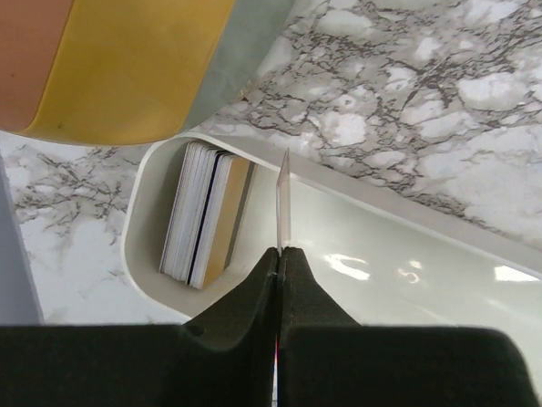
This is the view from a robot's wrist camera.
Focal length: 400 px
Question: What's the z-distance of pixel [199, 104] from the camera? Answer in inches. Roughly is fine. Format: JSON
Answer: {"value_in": 8}

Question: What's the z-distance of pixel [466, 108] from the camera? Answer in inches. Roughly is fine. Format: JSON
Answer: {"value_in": 9}

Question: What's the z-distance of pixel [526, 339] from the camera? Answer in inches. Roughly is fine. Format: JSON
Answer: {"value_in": 10}

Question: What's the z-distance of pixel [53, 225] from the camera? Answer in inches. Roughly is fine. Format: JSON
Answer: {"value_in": 14}

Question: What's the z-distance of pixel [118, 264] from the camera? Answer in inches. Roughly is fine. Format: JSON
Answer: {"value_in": 13}

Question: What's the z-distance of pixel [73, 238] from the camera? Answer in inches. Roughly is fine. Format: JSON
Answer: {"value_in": 13}

